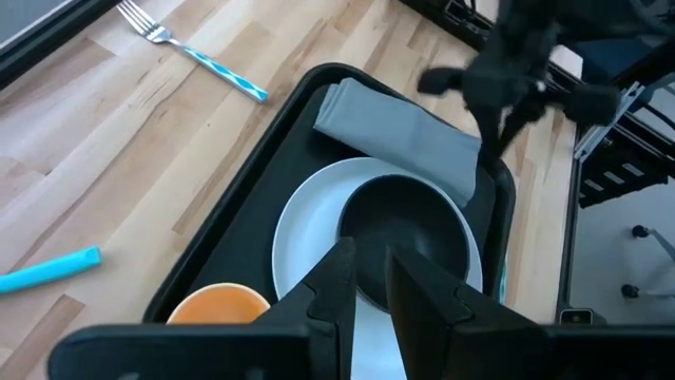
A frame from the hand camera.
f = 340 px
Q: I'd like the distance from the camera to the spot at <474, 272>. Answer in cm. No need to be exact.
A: 45 centimetres
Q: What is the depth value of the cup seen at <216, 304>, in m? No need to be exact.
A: 0.28 metres
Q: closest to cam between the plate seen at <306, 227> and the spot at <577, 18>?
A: the spot at <577, 18>
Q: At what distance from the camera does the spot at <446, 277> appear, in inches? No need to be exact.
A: 3 inches
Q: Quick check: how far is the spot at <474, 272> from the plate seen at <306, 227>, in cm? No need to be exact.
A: 23 centimetres
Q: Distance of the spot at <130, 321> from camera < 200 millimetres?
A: no
